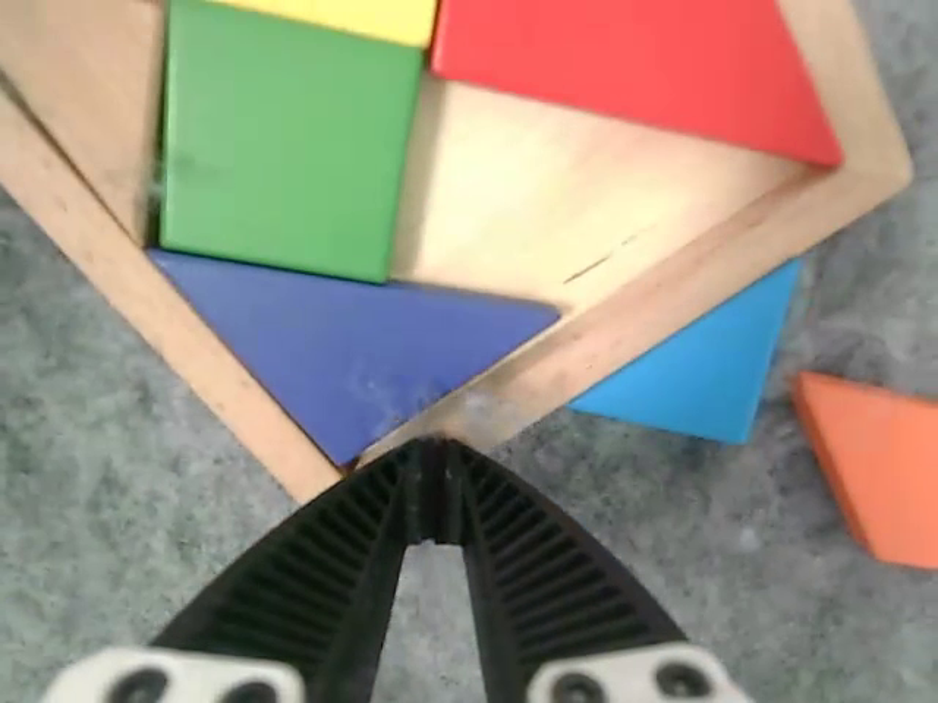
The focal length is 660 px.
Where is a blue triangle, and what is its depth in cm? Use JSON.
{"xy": [353, 337], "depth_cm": 11.2}
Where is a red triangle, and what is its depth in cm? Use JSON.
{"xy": [630, 60], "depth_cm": 10.2}
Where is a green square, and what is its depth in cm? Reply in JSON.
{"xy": [280, 139], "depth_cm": 10.1}
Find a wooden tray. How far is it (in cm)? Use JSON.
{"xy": [645, 311], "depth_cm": 11.7}
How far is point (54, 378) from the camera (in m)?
0.12
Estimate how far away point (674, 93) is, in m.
0.10
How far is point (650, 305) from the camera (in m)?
0.12
